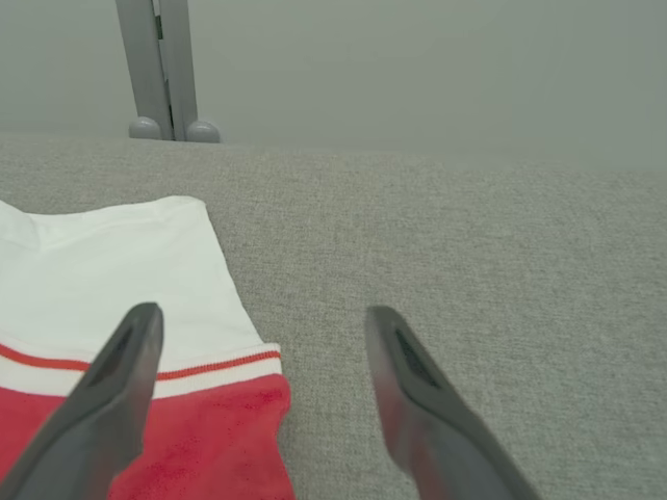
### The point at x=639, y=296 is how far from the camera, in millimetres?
Around 245 millimetres

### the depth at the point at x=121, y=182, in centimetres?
Around 28.0 centimetres

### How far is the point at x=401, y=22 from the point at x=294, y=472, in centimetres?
Around 49.9 centimetres

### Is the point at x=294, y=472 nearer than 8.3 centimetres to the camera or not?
No

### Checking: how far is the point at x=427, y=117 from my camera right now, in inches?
Around 24.2 inches

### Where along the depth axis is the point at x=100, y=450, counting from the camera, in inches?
Around 2.8 inches

